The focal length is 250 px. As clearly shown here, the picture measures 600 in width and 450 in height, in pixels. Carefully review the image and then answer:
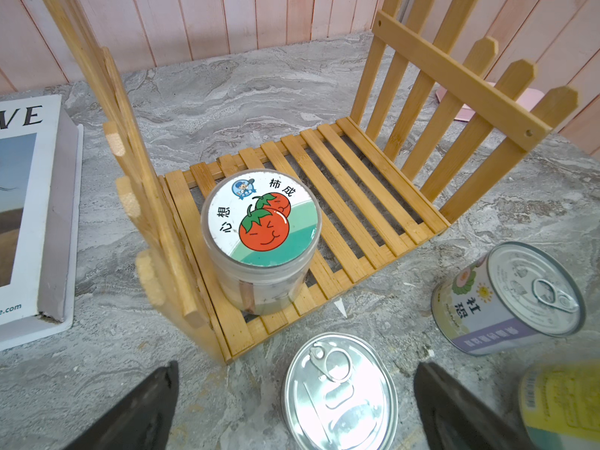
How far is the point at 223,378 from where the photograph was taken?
0.21m

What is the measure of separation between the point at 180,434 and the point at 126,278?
0.459 ft

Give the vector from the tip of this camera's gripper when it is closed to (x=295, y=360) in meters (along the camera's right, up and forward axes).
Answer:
(-0.002, -0.035, 0.078)

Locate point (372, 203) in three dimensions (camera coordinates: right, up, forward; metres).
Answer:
(0.093, 0.025, 0.324)

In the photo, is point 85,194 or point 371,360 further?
point 85,194

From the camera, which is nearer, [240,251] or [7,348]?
[240,251]

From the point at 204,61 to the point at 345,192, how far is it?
14.21 inches

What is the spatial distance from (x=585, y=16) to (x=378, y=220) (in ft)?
1.78

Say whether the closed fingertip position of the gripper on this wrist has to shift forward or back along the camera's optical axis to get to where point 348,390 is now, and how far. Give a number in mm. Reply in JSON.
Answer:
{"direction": "forward", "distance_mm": 73}

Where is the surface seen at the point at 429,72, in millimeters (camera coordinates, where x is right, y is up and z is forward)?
(130, 142, 257)

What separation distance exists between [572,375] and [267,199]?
0.26m

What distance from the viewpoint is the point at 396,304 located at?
0.26 meters

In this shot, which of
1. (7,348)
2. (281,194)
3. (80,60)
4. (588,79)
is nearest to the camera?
(80,60)

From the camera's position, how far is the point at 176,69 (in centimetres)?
43.2

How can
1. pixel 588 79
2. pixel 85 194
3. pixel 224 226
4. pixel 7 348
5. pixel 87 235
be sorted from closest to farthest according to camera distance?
pixel 224 226, pixel 7 348, pixel 87 235, pixel 85 194, pixel 588 79

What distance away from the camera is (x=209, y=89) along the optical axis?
1.358 feet

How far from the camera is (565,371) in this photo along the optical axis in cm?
19.4

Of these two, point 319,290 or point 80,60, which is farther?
point 319,290

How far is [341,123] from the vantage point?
375 millimetres

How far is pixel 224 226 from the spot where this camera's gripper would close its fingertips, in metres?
0.10

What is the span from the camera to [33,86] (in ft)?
1.31

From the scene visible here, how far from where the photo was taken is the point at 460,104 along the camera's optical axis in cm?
24.9

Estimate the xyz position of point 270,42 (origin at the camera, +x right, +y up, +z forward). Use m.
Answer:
(-0.062, 0.359, 0.537)

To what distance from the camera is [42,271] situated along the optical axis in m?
0.20

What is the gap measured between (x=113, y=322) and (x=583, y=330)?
480 mm

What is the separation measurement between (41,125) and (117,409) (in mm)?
352

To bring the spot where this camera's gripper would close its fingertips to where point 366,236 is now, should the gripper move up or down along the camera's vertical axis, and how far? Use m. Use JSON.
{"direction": "up", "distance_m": 0.040}
